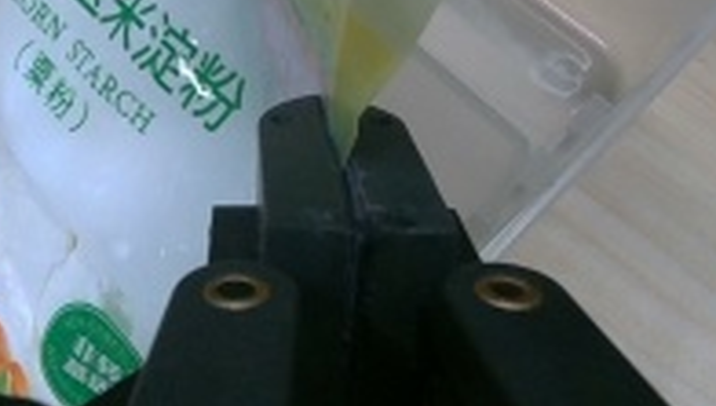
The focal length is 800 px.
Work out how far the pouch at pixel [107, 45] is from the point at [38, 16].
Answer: approximately 2.4cm
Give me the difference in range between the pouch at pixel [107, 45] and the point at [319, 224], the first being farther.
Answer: approximately 5.1cm
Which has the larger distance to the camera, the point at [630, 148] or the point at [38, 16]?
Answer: the point at [630, 148]
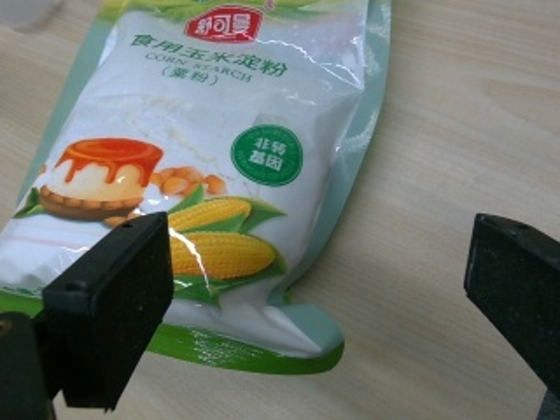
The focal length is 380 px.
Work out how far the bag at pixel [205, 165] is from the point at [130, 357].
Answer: approximately 6.8cm
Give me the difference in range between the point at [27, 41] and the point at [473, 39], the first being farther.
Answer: approximately 7.3cm
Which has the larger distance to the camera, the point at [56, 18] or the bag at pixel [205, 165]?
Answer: the point at [56, 18]
